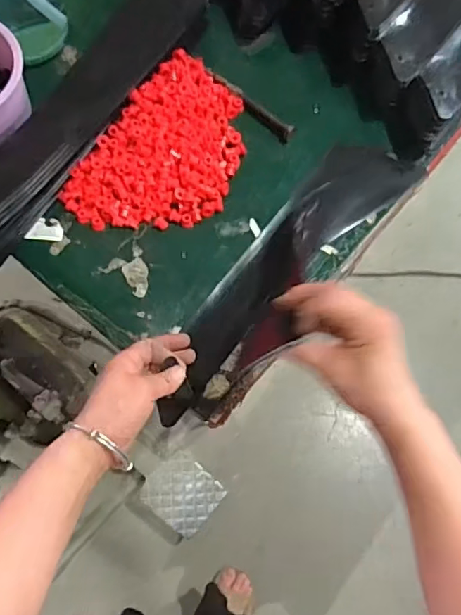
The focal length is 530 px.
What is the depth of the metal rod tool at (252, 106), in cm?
64.7
